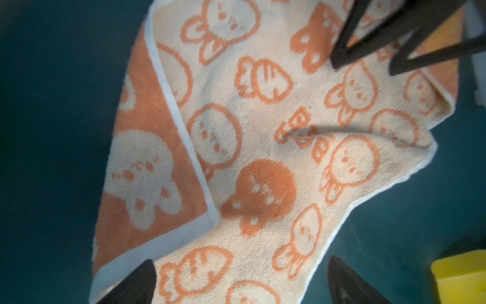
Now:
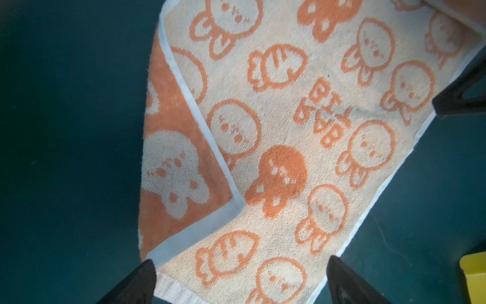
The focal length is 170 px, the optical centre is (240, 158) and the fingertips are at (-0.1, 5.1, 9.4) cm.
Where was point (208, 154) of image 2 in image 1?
[184, 160]
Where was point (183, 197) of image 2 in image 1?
[151, 206]
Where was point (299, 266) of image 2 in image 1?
[273, 292]
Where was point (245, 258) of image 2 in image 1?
[216, 276]
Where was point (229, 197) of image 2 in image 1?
[203, 209]
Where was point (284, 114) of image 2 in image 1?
[265, 131]
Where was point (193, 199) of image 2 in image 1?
[162, 208]
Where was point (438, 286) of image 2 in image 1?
[412, 292]
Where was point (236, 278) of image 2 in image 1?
[203, 298]
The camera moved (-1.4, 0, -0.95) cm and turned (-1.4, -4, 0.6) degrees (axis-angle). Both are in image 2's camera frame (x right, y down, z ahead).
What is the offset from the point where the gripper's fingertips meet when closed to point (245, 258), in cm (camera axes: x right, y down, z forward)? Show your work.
In image 1: (216, 276)
Lens distortion: small
Without the rotation = (216, 276) rotated by (1.4, 4, -0.6) degrees = (229, 269)
Disparity in x = 229 - 245 = -16 px
Pixels from centre = 229 - 240 = -11 px
Depth = (focal length * move right - pixels from centre * move ahead) / disparity = (170 * (-1.4) - (-11) * (-0.95)) / (-16) = (-238 - 10.45) / (-16) = -248.45 / (-16) = 15.5 cm
Right of the camera ≈ 0.4 cm
Down from the camera ≈ 8.5 cm
From the fingertips = (right, down, depth) - fingertips = (0.4, 8.5, 15.5) - (-0.1, 5.1, 9.4) = (0.5, 3.4, 6.1) cm
Between the fingers? no
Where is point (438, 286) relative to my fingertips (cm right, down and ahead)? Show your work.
In image 1: (412, 292)
Lens distortion: small
Without the rotation = (412, 292) rotated by (1.4, 4, -0.6) degrees = (436, 293)
Disparity in y = 293 - 286 = 7 px, too small to triangulate
Depth ≈ 19.7 cm
Right of the camera ≈ 23.1 cm
Down from the camera ≈ 13.9 cm
From the fingertips = (right, down, depth) - fingertips = (23.1, 13.9, 19.7) - (-0.1, 5.1, 9.4) = (23.2, 8.8, 10.3) cm
Between the fingers? no
